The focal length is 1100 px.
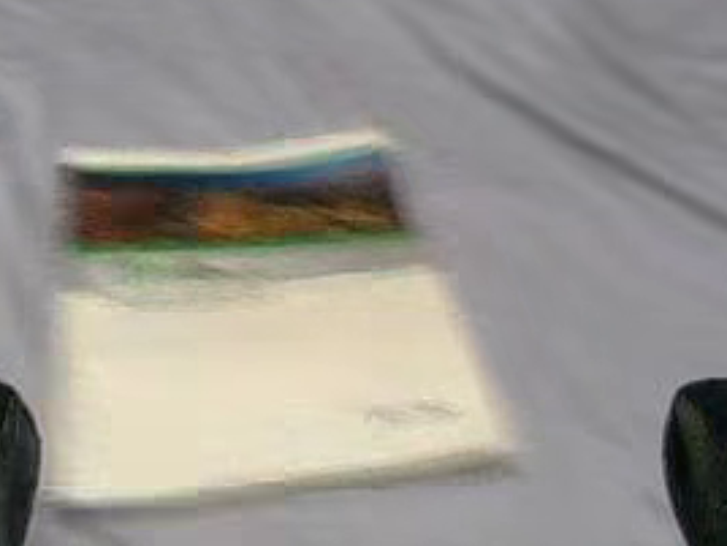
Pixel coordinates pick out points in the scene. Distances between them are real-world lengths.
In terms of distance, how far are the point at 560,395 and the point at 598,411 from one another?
0.061ft

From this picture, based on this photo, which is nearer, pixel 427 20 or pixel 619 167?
pixel 619 167

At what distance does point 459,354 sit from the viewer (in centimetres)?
53.2

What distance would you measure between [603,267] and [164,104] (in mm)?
306

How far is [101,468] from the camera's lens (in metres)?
0.462

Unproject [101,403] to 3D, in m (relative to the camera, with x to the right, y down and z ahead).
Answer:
(-0.119, 0.060, 0.494)

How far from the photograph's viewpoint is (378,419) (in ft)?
1.616

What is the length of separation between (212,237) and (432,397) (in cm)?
16.9

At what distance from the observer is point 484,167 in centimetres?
69.1

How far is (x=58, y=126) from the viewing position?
0.694m

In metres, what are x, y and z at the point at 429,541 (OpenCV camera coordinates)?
(0.027, 0.110, 0.448)

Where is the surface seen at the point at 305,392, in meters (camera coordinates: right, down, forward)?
(-0.027, 0.055, 0.506)

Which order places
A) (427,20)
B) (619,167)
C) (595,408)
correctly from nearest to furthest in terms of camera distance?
(595,408)
(619,167)
(427,20)

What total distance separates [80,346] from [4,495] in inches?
17.68

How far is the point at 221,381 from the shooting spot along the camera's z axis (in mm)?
511

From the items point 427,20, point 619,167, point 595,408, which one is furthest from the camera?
point 427,20

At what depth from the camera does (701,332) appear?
1.847 feet

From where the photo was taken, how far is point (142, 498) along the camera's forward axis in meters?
0.452

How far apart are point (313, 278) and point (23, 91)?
0.278 m

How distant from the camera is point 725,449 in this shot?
0.093 meters

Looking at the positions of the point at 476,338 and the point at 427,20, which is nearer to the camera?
the point at 476,338

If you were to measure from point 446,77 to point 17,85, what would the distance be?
0.960ft
